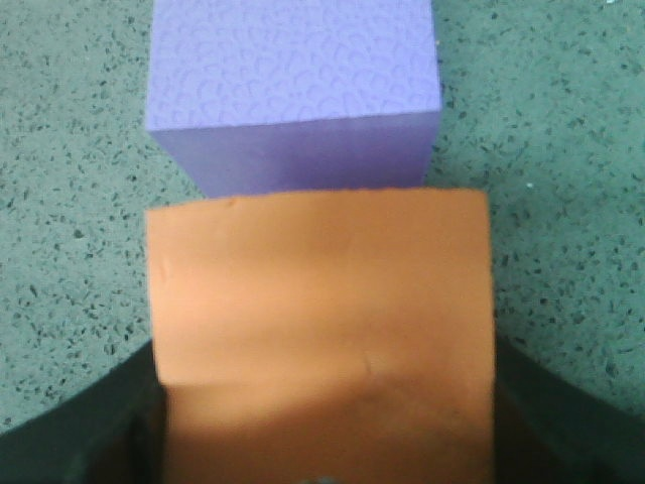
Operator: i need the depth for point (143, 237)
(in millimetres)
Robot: approx. 159 millimetres
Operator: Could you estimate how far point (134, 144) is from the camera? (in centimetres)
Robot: approx. 17.0 centimetres
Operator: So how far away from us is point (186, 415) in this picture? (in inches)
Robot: approx. 3.2 inches
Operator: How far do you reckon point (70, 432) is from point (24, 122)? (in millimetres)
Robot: approx. 145 millimetres
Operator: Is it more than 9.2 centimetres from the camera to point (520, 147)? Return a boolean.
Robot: true
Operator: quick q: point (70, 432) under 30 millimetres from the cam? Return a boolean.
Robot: false
